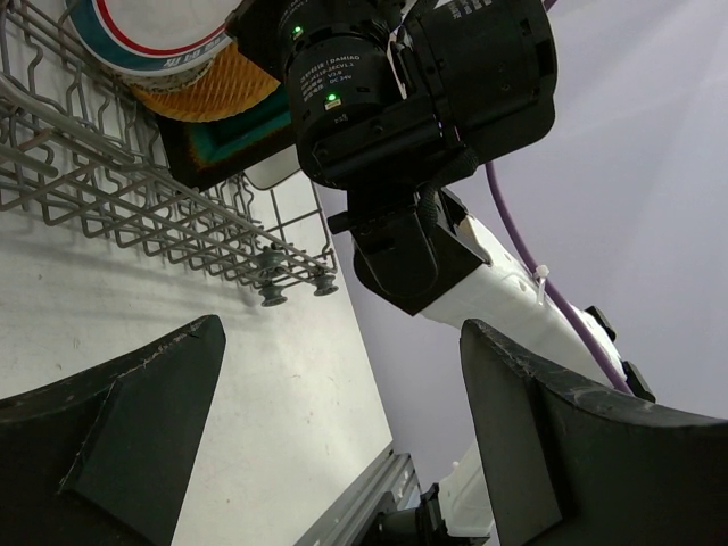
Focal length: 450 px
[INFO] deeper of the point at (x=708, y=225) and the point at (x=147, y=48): the point at (x=708, y=225)
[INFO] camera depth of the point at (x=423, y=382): 89.5 cm
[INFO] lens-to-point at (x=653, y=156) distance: 79.9 cm
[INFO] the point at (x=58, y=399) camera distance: 7.8 cm
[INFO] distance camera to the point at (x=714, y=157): 76.9 cm
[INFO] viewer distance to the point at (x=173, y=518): 11.2 cm
